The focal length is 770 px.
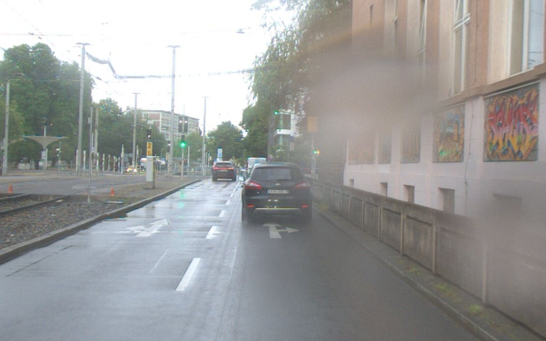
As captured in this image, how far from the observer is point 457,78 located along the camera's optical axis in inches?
747

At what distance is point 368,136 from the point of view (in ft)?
96.1

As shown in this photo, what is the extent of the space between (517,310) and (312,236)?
8923mm

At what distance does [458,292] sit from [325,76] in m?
36.3

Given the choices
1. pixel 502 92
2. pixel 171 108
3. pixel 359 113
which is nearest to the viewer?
pixel 502 92

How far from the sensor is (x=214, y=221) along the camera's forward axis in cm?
1902

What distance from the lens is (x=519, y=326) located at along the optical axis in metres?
6.59

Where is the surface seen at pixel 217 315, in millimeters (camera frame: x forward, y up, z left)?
(7678, -1365, 550)

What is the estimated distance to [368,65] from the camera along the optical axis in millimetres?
30362

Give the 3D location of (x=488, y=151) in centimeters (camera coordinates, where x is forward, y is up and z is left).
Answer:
(1486, 34, -418)

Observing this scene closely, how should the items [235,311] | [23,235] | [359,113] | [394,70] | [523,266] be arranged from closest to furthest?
[523,266] → [235,311] → [23,235] → [394,70] → [359,113]

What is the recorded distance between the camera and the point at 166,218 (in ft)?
66.1

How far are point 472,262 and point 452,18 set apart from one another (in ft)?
38.8

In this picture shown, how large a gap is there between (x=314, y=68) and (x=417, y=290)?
35.0 meters

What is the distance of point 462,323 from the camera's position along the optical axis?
7283 mm

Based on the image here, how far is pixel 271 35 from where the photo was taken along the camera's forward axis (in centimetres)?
5633

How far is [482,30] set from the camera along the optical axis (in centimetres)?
1517

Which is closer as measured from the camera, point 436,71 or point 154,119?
point 436,71

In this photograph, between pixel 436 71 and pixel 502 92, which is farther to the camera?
pixel 436 71

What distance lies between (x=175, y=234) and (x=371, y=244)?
4225mm

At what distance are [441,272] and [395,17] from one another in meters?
18.9

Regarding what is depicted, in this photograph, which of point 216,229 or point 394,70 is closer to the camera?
point 216,229

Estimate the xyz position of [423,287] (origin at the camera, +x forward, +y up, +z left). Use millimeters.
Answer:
(9099, -1319, -1778)
